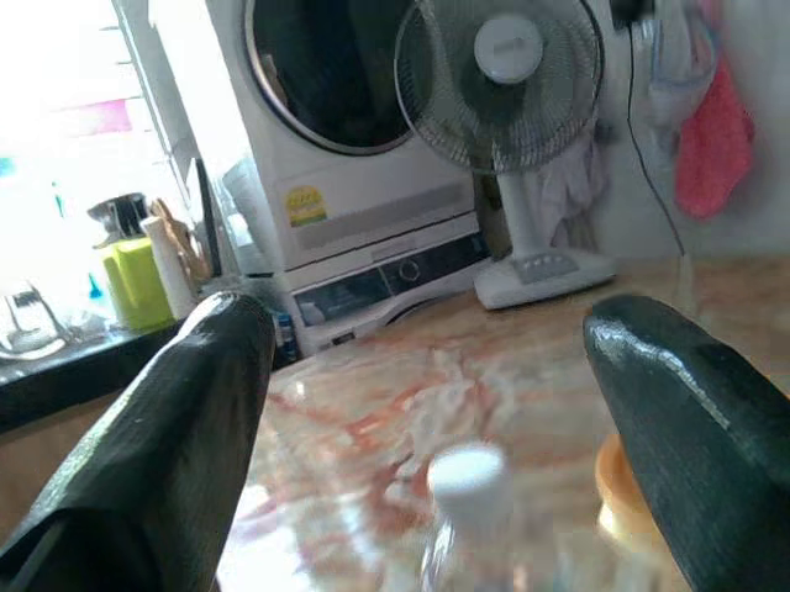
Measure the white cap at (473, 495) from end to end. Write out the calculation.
Actual size ≈ 3.1 cm
Opposite edges: (460, 445), (483, 530)
Size in the image = √((483 − 460)² + (530 − 445)²) = 88 px
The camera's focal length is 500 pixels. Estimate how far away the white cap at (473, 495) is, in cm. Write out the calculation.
Depth = focal length × actual size / size in the image = 500 × 3.1 / 88 = 17.6 cm
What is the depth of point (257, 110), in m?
1.036
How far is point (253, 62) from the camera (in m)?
1.020
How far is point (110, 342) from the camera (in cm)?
109.8
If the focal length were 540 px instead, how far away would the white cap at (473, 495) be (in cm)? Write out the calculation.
Depth = focal length × actual size / size in the image = 540 × 3.1 / 88 = 19.0 cm
